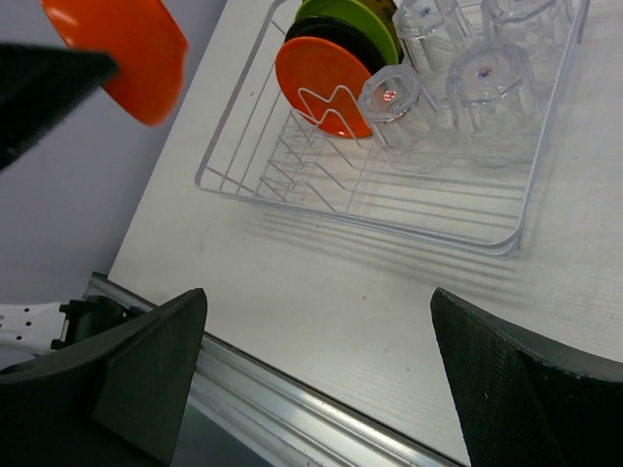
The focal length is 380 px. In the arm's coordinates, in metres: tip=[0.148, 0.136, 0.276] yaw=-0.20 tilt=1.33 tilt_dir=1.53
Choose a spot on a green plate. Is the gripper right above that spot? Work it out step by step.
Green plate: pixel (355, 18)
Going straight down, the gripper lands at: (479, 354)
Error right in the picture ≈ -0.044 m
Error up in the picture ≈ 0.342 m
Picture right, in the arm's axes = (cos(yaw), sin(yaw)) = (cos(-0.20), sin(-0.20)) = (0.980, -0.199)
Picture up, in the arm's axes = (-sin(yaw), cos(yaw)) = (0.199, 0.980)
Move = error right × picture right + error up × picture up = -0.044 × (0.980, -0.199) + 0.342 × (0.199, 0.980) = (0.025, 0.344) m
New position = tip + move = (0.148, 0.136) + (0.025, 0.344) = (0.173, 0.480) m
Distance to move = √(0.025² + 0.344²) = 0.345 m
Lined up (within 0.02 m)? 0.345 ≥ 0.02, so no
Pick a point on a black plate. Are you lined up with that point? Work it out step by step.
Black plate: pixel (344, 37)
Going straight down, the gripper lands at: (479, 354)
Error right in the picture ≈ -0.058 m
Error up in the picture ≈ 0.322 m
Picture right, in the arm's axes = (cos(yaw), sin(yaw)) = (cos(-0.20), sin(-0.20)) = (0.980, -0.199)
Picture up, in the arm's axes = (-sin(yaw), cos(yaw)) = (0.199, 0.980)
Move = error right × picture right + error up × picture up = -0.058 × (0.980, -0.199) + 0.322 × (0.199, 0.980) = (0.007, 0.327) m
New position = tip + move = (0.148, 0.136) + (0.007, 0.327) = (0.155, 0.463) m
Distance to move = √(0.007² + 0.327²) = 0.327 m
Lined up (within 0.02 m)? 0.327 ≥ 0.02, so no
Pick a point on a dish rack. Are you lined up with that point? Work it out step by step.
Dish rack: pixel (321, 190)
Going straight down, the gripper lands at: (479, 354)
Error right in the picture ≈ -0.171 m
Error up in the picture ≈ 0.230 m
Picture right, in the arm's axes = (cos(yaw), sin(yaw)) = (cos(-0.20), sin(-0.20)) = (0.980, -0.199)
Picture up, in the arm's axes = (-sin(yaw), cos(yaw)) = (0.199, 0.980)
Move = error right × picture right + error up × picture up = -0.171 × (0.980, -0.199) + 0.230 × (0.199, 0.980) = (-0.122, 0.259) m
New position = tip + move = (0.148, 0.136) + (-0.122, 0.259) = (0.026, 0.395) m
Distance to move = √((-0.122)² + 0.259²) = 0.286 m
Lined up (within 0.02 m)? 0.286 ≥ 0.02, so no
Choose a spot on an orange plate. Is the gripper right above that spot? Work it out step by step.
Orange plate: pixel (321, 85)
Going straight down, the gripper lands at: (479, 354)
Error right in the picture ≈ -0.112 m
Error up in the picture ≈ 0.315 m
Picture right, in the arm's axes = (cos(yaw), sin(yaw)) = (cos(-0.20), sin(-0.20)) = (0.980, -0.199)
Picture up, in the arm's axes = (-sin(yaw), cos(yaw)) = (0.199, 0.980)
Move = error right × picture right + error up × picture up = -0.112 × (0.980, -0.199) + 0.315 × (0.199, 0.980) = (-0.047, 0.331) m
New position = tip + move = (0.148, 0.136) + (-0.047, 0.331) = (0.101, 0.467) m
Distance to move = √((-0.047)² + 0.331²) = 0.334 m
Lined up (within 0.02 m)? 0.334 ≥ 0.02, so no
